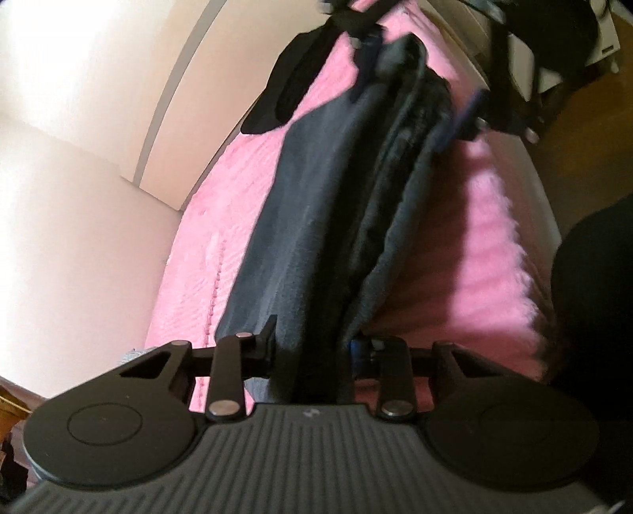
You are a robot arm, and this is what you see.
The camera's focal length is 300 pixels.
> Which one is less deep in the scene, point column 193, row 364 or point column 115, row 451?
Point column 115, row 451.
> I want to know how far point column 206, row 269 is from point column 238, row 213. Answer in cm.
Approx. 15.9 cm.
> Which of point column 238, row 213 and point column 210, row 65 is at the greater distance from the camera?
Point column 210, row 65.
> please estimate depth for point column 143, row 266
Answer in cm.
Approx. 130.6 cm.
